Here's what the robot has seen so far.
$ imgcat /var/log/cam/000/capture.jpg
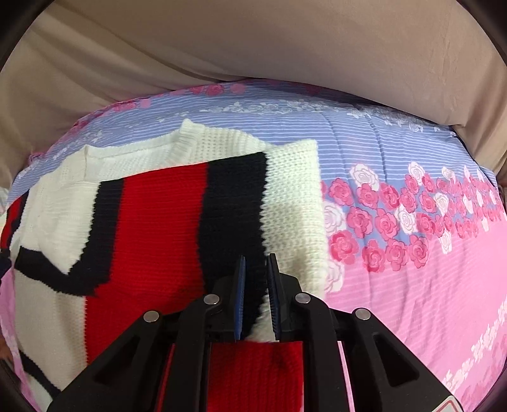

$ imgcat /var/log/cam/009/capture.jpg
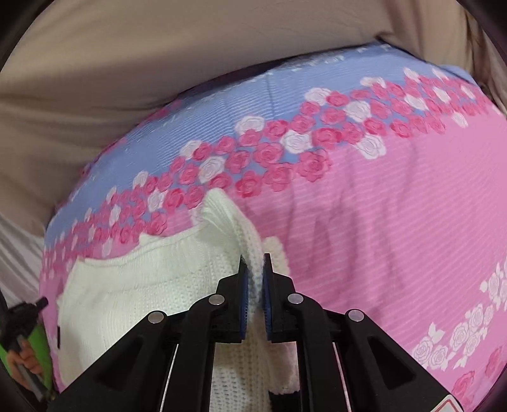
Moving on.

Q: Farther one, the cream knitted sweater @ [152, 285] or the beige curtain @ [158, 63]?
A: the beige curtain
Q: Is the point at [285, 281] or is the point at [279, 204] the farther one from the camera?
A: The point at [279, 204], I'd say.
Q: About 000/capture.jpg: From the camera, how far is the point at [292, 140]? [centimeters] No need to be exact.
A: I'd say 22 cm.
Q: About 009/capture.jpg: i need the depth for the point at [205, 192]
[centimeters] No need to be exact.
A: 21 cm, roughly.
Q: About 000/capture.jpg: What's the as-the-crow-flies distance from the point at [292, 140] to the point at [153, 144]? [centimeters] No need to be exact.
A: I get 18 cm.
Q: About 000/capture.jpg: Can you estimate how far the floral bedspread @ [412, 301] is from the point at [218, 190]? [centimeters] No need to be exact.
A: I get 22 cm.
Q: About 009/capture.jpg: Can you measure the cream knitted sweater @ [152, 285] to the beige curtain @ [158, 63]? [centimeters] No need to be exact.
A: I get 34 cm.
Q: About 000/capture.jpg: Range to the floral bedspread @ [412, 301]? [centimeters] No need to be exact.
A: The camera is 13 cm from the floral bedspread @ [412, 301].
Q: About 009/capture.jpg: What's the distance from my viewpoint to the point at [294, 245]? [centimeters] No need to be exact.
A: 15 cm or so.
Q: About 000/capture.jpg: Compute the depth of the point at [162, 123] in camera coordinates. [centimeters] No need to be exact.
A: Close to 24 cm.
